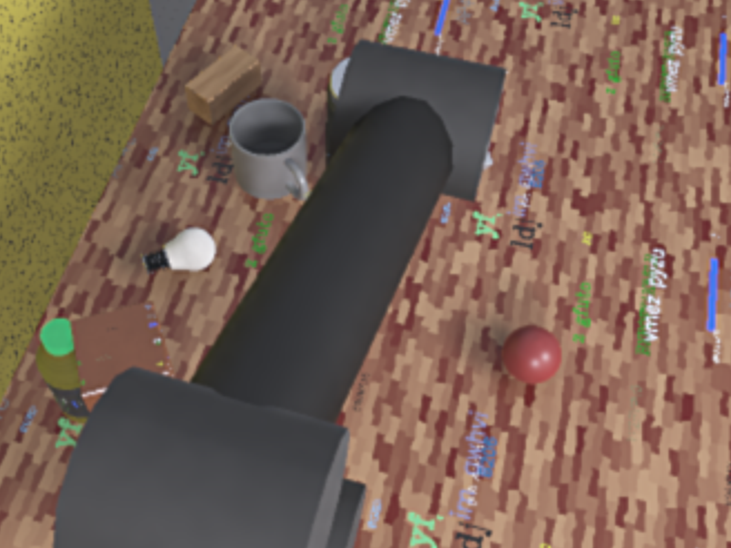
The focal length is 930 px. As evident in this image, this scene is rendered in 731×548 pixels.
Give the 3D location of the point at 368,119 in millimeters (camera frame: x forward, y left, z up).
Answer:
(602, -2, 100)

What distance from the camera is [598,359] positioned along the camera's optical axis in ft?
3.15

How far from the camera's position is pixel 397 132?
0.58 metres

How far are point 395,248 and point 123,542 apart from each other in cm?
22.6

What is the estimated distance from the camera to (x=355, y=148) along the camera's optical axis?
57.4 centimetres

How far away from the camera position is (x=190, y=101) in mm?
1094

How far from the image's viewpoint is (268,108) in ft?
3.40

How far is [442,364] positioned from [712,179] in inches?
15.48

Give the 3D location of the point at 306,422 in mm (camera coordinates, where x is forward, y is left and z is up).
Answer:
(408, 26, -64)

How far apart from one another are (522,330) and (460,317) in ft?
0.27

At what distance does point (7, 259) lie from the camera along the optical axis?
5.213ft

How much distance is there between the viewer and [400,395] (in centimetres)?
92.9

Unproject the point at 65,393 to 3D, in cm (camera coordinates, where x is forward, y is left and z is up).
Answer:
(83.8, 27.3, -10.9)

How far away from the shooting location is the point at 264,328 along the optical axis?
448 millimetres

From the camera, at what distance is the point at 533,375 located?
2.971 feet
